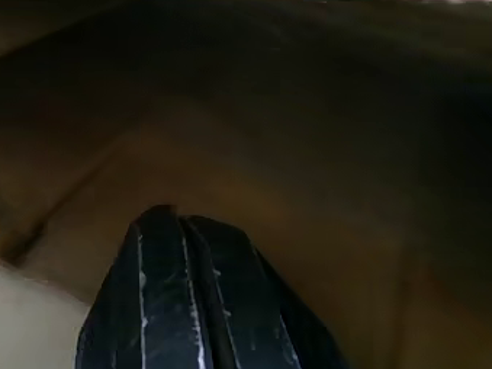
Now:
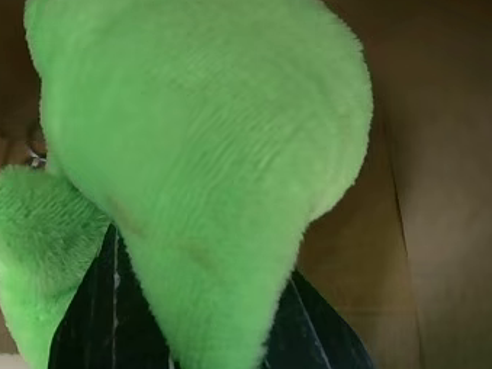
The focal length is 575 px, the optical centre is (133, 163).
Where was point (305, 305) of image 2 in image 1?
on the gripper
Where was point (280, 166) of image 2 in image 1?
out of view
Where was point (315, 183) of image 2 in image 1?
moved
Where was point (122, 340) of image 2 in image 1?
on the gripper
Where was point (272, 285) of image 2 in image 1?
moved
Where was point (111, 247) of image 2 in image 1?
on the gripper
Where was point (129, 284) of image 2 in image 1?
on the gripper
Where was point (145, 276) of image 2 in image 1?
moved
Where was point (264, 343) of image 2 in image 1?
on the gripper
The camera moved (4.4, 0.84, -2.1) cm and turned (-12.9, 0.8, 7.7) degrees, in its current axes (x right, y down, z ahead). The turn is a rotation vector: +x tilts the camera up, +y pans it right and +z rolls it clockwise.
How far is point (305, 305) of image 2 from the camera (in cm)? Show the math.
Same point in image 1: it moves with the camera, so can't triangulate
Depth ~ 6.9 cm
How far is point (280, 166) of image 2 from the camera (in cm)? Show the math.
Same point in image 1: out of view, so can't triangulate
Depth ~ 6.3 cm
